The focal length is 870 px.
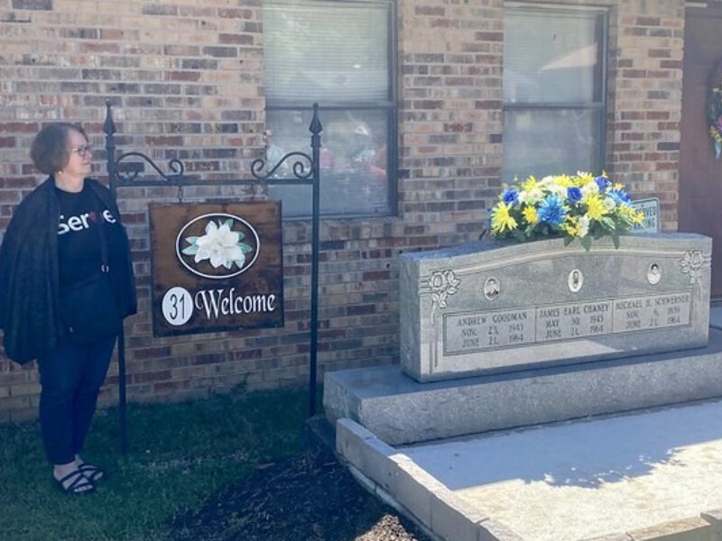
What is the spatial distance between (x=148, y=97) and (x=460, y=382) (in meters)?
2.53

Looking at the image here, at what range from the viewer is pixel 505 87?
6.41 m

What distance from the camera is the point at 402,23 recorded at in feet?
19.2

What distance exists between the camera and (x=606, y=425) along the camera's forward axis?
4608 millimetres

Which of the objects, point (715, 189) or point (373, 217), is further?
point (715, 189)

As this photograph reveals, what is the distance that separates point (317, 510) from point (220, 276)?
4.84ft

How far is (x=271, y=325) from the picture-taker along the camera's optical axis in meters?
4.91

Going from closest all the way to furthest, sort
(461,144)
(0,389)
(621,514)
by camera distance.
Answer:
(621,514)
(0,389)
(461,144)

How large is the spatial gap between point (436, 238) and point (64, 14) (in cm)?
281

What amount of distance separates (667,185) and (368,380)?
11.5 feet

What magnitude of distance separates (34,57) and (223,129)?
1.17 m

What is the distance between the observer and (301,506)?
391 cm

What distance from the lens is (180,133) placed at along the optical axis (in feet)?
17.5

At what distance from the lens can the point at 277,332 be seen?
18.9 ft

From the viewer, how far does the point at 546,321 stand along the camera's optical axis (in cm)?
476

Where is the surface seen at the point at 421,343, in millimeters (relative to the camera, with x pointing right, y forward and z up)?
(312, 4467, -372)

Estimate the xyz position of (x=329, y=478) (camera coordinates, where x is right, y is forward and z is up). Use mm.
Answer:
(-149, 4150, -992)

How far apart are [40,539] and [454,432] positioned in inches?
79.6

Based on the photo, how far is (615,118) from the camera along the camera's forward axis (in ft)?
21.7

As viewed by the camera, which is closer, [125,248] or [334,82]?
[125,248]

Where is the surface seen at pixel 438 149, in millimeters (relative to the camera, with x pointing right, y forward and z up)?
(535, 6049, 842)

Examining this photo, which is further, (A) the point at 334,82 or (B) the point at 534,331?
(A) the point at 334,82

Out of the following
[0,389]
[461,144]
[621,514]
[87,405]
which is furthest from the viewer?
[461,144]
